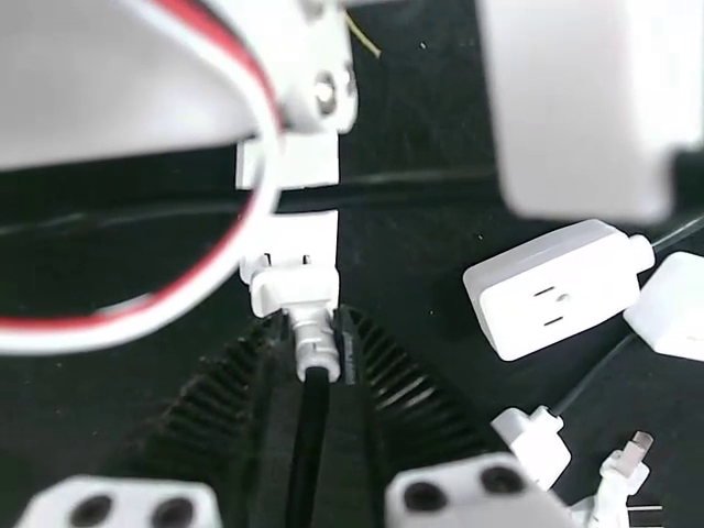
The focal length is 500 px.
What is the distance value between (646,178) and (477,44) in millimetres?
69

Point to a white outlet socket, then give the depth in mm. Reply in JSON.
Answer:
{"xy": [295, 233], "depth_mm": 138}

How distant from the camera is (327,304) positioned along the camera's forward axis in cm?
13.4

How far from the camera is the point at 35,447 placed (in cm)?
20.7

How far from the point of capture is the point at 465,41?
0.456 ft

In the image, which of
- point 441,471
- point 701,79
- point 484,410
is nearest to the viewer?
point 441,471

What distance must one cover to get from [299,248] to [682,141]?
0.393 feet

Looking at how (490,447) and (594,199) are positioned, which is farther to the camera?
(594,199)

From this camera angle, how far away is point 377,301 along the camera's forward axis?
0.582 feet

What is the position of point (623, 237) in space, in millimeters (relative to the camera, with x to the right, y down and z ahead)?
(83, -6, 151)

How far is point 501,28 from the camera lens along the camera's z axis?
13.7 centimetres

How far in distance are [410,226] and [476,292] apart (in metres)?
0.030

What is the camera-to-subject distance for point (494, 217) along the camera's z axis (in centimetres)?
16.3

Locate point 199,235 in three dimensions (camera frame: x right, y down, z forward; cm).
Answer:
(-4.9, -0.7, 16.5)

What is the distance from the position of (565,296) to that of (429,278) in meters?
0.043

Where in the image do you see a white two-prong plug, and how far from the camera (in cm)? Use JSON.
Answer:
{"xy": [314, 344], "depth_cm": 12.3}

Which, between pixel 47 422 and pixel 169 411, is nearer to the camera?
pixel 169 411

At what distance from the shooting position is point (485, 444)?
0.085 metres

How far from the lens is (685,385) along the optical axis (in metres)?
0.198
